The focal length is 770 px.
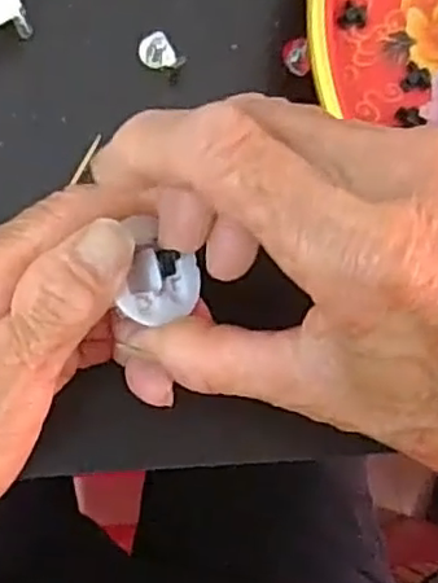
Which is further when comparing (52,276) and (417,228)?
(52,276)

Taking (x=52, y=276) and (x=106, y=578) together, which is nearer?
(x=52, y=276)

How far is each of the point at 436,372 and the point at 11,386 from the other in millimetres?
102

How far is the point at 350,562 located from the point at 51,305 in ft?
1.128

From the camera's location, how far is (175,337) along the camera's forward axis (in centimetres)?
21.2

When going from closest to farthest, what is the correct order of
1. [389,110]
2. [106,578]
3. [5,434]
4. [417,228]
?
1. [417,228]
2. [5,434]
3. [389,110]
4. [106,578]

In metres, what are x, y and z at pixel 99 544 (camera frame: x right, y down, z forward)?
(-0.082, 0.175, 0.511)

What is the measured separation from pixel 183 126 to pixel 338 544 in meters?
0.362

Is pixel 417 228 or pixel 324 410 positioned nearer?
pixel 417 228

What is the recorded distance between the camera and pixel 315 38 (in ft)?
0.865

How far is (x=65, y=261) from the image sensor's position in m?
0.199

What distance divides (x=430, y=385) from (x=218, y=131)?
0.254 ft

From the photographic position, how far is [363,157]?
0.181 meters

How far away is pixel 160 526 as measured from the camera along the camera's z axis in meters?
0.519

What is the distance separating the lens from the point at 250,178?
17.2 cm

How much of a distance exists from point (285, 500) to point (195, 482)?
0.070 metres

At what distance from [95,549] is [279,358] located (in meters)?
0.362

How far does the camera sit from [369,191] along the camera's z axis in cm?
17.5

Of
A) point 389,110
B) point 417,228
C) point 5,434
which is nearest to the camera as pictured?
point 417,228

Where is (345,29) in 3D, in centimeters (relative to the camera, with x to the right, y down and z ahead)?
(4.4, -9.2, 29.2)

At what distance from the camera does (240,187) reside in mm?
172

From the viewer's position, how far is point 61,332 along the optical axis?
0.643ft

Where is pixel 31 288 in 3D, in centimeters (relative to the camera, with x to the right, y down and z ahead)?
(-4.9, -0.1, 19.7)
